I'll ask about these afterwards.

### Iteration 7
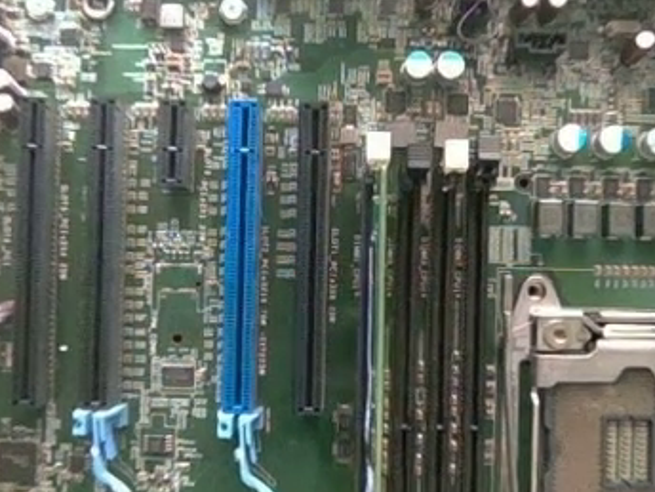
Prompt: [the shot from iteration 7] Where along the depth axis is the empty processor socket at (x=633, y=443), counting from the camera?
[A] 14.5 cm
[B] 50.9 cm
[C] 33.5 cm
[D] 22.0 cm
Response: [D] 22.0 cm


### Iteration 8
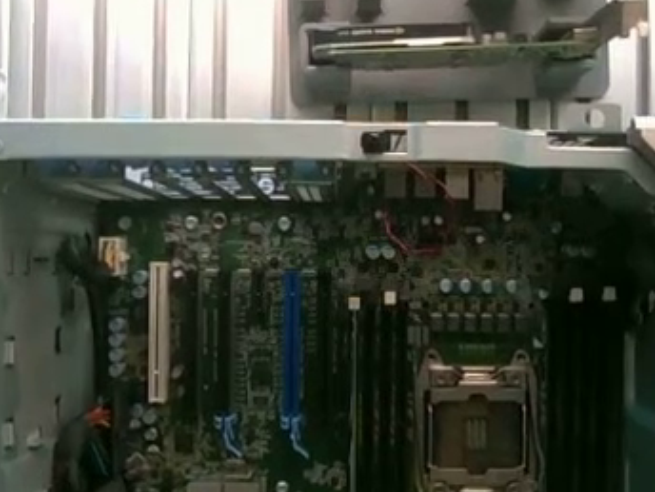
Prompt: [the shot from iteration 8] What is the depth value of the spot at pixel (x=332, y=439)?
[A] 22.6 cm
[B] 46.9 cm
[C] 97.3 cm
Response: [B] 46.9 cm

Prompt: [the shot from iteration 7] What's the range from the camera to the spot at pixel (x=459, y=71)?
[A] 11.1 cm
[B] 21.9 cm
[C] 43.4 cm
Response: [B] 21.9 cm

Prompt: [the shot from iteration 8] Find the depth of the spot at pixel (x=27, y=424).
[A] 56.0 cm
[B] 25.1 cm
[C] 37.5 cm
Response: [C] 37.5 cm

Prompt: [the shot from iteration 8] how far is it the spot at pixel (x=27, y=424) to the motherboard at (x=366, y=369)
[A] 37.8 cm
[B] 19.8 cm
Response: [B] 19.8 cm

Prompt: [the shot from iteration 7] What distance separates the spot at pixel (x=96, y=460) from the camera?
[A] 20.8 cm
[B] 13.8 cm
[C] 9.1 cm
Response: [A] 20.8 cm

